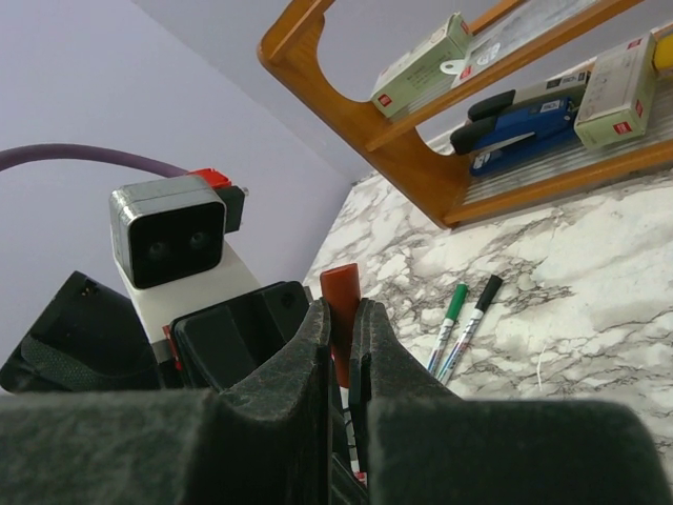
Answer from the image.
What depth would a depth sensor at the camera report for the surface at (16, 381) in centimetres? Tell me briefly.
The camera is 24.8 centimeters from the surface at (16, 381).
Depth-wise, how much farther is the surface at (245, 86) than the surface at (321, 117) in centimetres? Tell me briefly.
I'd say 41.2 centimeters.
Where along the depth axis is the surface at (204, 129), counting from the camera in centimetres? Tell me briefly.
I'd estimate 85.3 centimeters.
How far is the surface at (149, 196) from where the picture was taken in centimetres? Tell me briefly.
Approximately 19.1 centimeters.
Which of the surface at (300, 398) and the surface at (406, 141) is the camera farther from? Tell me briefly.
I think the surface at (406, 141).
